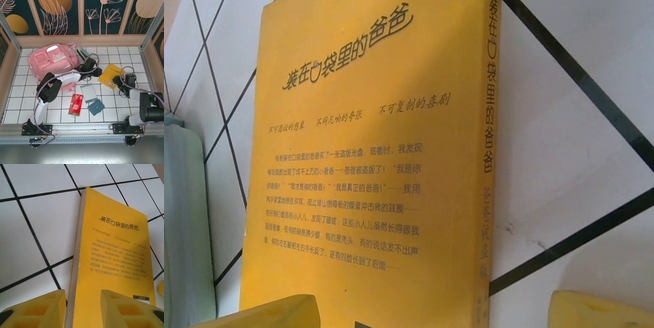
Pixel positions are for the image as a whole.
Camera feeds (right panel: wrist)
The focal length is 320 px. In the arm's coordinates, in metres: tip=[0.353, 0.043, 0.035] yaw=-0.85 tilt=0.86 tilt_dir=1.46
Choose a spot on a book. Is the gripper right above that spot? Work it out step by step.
Book: at (385, 195)
Spot straight below the gripper: (453, 303)
Error right in the image ≈ -0.027 m
Error up in the image ≈ 0.036 m
Image right, in the arm's axes = (cos(yaw), sin(yaw)) = (cos(-0.85), sin(-0.85)) = (0.660, -0.751)
Image up, in the arm's axes = (-sin(yaw), cos(yaw)) = (0.751, 0.660)
Move = error right × image right + error up × image up = -0.027 × (0.660, -0.751) + 0.036 × (0.751, 0.660) = (0.009, 0.044) m
New position = tip + move = (0.353, 0.043) + (0.009, 0.044) = (0.362, 0.087) m
Length of the move = √(0.009² + 0.044²) = 0.045 m
Lined up (within 0.02 m)? 0.045 ≥ 0.02, so no
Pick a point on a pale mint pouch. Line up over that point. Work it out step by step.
Pale mint pouch: at (185, 229)
Spot straight below the gripper: (453, 303)
Error right in the image ≈ -0.241 m
Error up in the image ≈ 0.028 m
Image right, in the arm's axes = (cos(yaw), sin(yaw)) = (cos(-0.85), sin(-0.85)) = (0.660, -0.751)
Image up, in the arm's axes = (-sin(yaw), cos(yaw)) = (0.751, 0.660)
Move = error right × image right + error up × image up = -0.241 × (0.660, -0.751) + 0.028 × (0.751, 0.660) = (-0.138, 0.199) m
New position = tip + move = (0.353, 0.043) + (-0.138, 0.199) = (0.215, 0.242) m
Length of the move = √((-0.138)² + 0.199²) = 0.242 m
Lined up before moving (within 0.02 m)? 0.242 ≥ 0.02, so no
